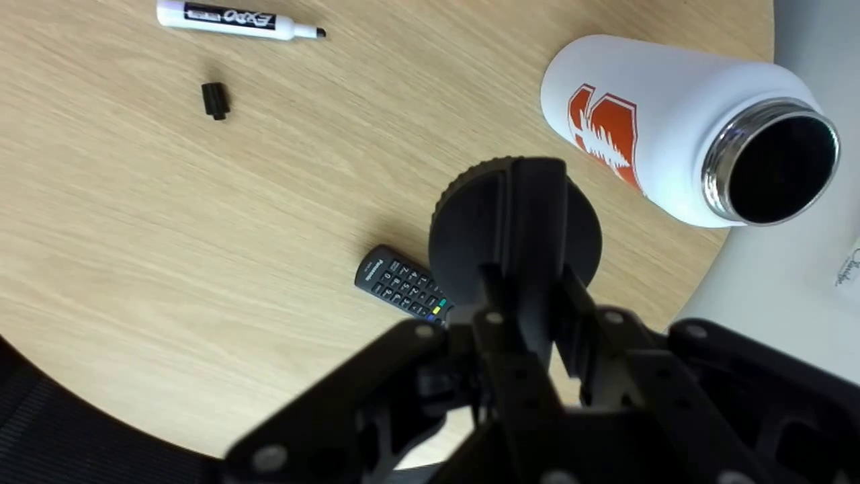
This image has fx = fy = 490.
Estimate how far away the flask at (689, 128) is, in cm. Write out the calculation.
Physical size ≈ 9.1 cm
Opposite edges: (674, 217), (702, 53)
Size in the image = √((702 - 674)² + (217 - 53)²) = 166 px
Depth = focal length × physical size / size in the image = 490 × 9.1 / 166 = 26.9 cm
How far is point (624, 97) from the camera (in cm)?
29.8
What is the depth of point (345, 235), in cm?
46.7
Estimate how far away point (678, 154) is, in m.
0.252
